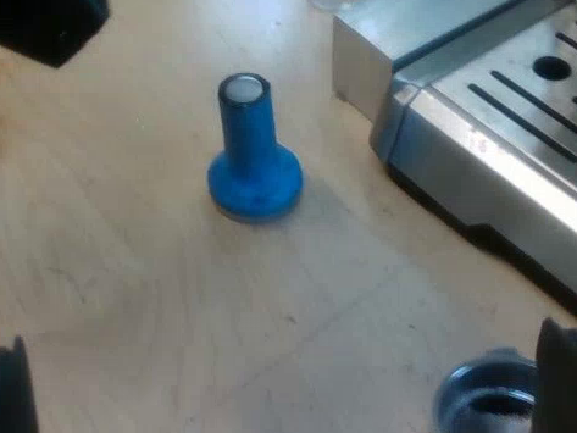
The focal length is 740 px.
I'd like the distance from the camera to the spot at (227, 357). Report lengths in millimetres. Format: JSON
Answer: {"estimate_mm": 335}
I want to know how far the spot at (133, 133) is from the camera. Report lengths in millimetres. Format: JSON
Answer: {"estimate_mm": 432}
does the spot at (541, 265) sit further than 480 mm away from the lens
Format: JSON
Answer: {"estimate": false}
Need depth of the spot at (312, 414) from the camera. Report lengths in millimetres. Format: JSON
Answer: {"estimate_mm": 316}
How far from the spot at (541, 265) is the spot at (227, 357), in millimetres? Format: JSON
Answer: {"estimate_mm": 147}
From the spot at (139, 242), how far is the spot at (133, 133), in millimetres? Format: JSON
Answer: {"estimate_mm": 81}
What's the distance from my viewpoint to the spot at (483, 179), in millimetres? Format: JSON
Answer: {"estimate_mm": 341}
